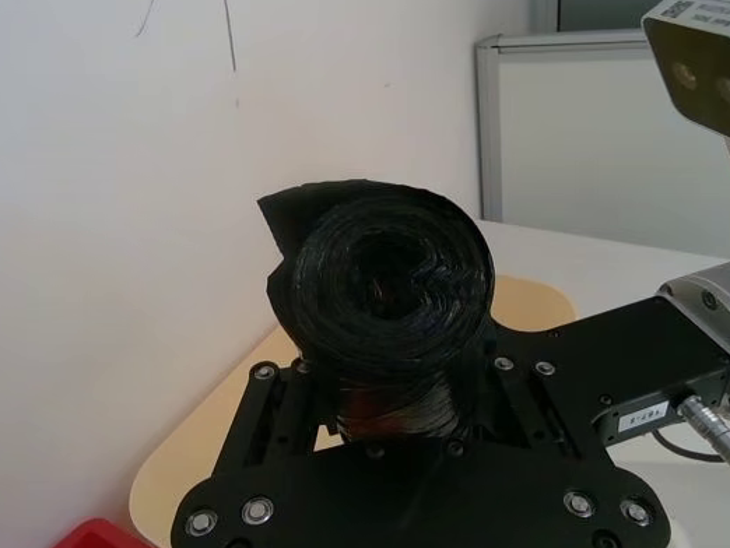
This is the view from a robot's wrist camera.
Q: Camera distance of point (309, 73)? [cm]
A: 49.5 cm
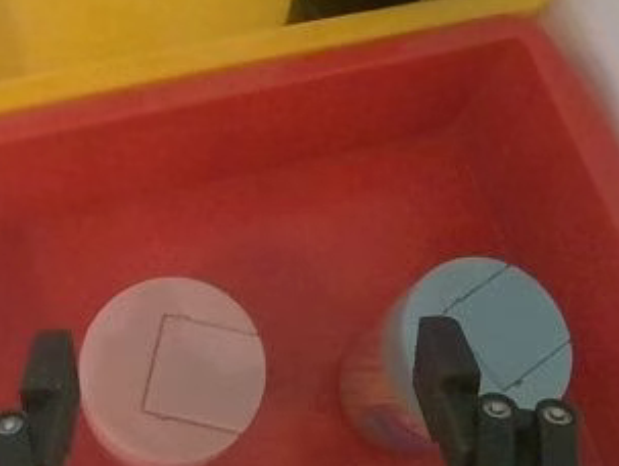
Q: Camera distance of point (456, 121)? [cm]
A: 33.2 cm
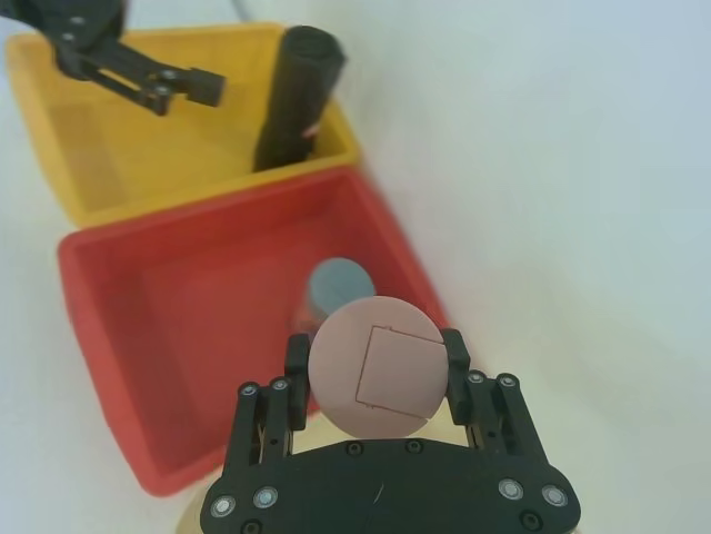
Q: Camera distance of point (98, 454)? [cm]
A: 30.1 cm
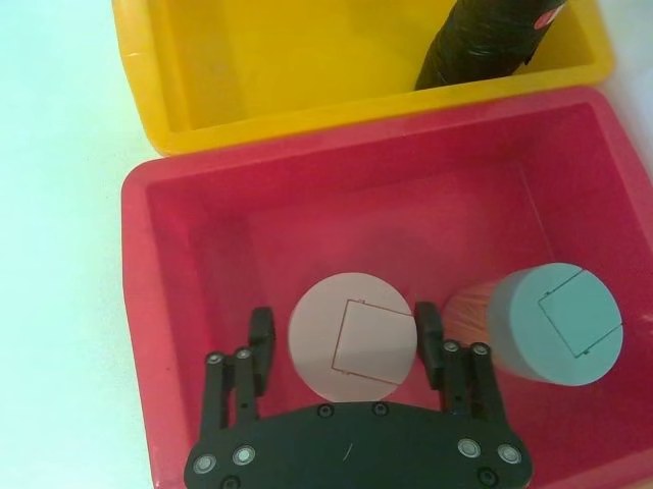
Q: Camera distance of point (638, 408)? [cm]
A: 20.2 cm
